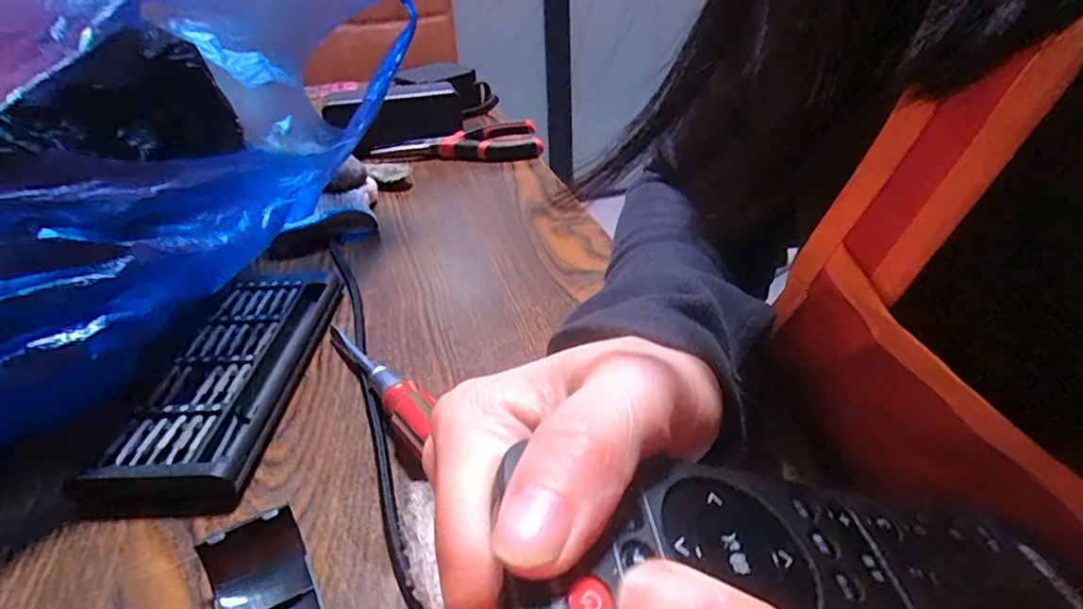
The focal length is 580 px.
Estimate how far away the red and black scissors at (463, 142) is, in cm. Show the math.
Edges: (361, 158), (544, 144)
Physical size parallel to the image plane ~ 17.1 cm
Apparent size = sqrt((544 - 361)**2 + (158 - 144)**2) = 184 px
Distance from the camera = focal length * physical size / apparent size = 580 * 17.1 / 184 = 53.9 cm
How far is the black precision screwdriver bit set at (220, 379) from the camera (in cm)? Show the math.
Edges: (326, 272), (125, 516)
Physical size parallel to the image plane ~ 15.7 cm
Apparent size = sqrt((326 - 125)**2 + (516 - 272)**2) = 316 px
Distance from the camera = focal length * physical size / apparent size = 580 * 15.7 / 316 = 28.8 cm
